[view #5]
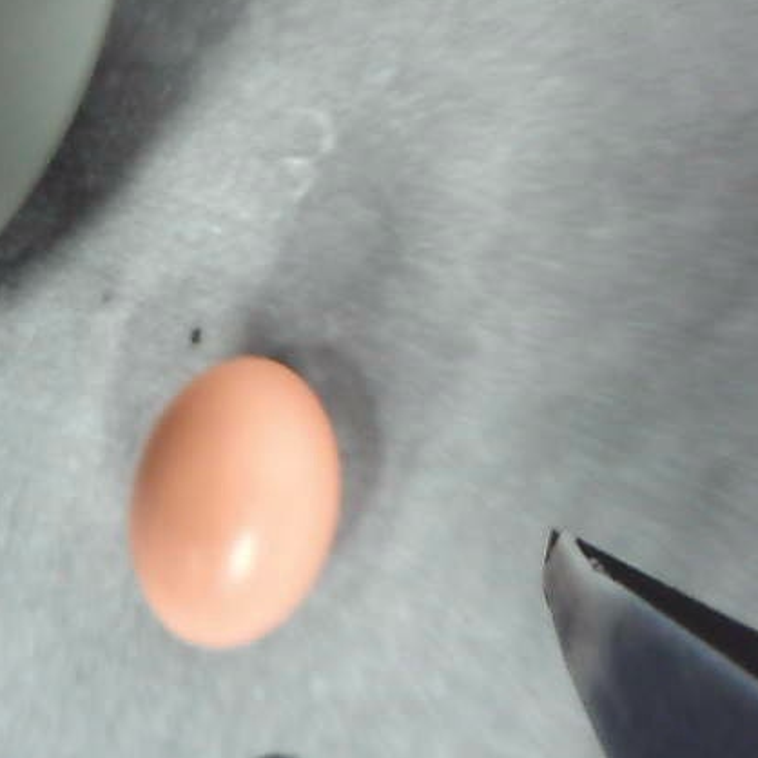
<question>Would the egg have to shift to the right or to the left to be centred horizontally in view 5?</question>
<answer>Right</answer>
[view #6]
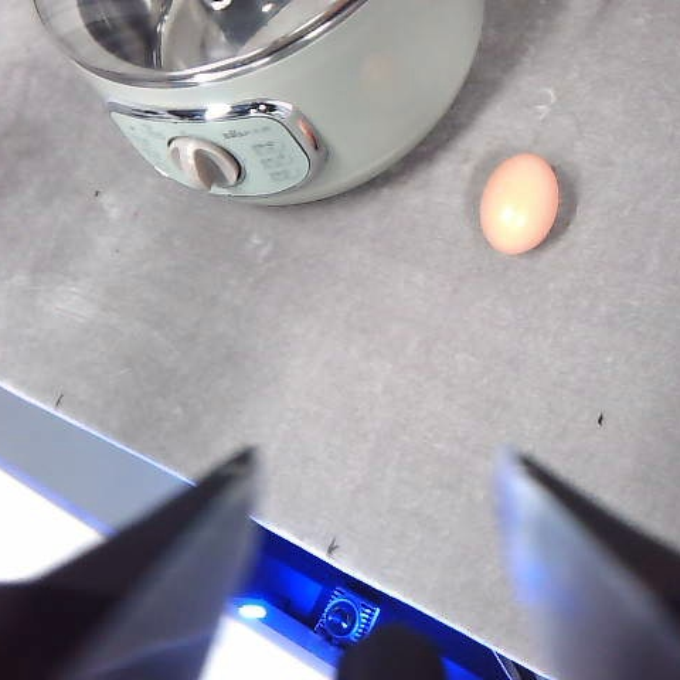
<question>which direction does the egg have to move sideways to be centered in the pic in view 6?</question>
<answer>Left</answer>
